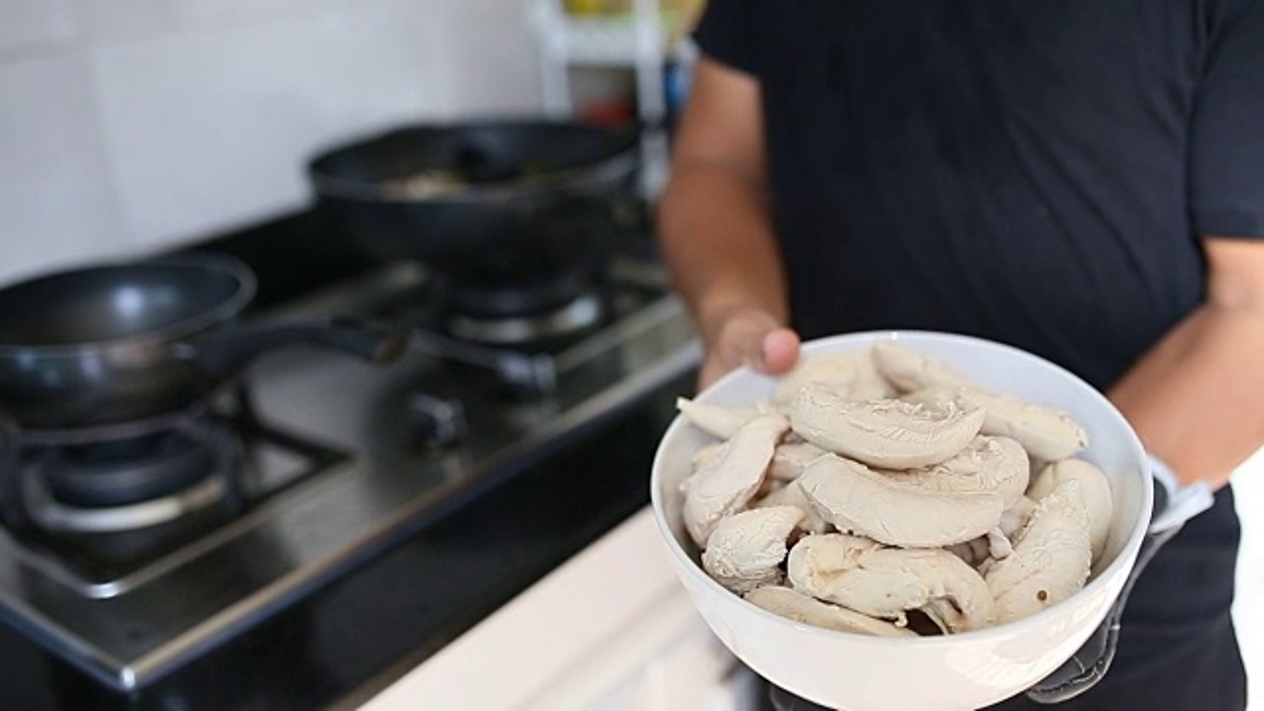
Tell me the distance between the camera and the bowl rim.
A. 1.0 m B. 0.6 m
A
the depth at pixel <326, 500>?
A. 2.5 m B. 1.5 m
B
How far is the pale chicken meat at <891, 581> located from pixel <70, 595>?
A. 0.7 m B. 1.0 m
A
So how far away from us is the pale chicken meat at <891, 581> in this picture?
A. 1.9 m B. 1.0 m
B
Give the depth of the black wok at <474, 186> relative to the camera.
A. 1.0 m B. 1.8 m
B
Work out whether pixel <103, 313> or the cooked chicken slice at <895, 506> is the more distant one.
A. the cooked chicken slice at <895, 506> B. pixel <103, 313>
B
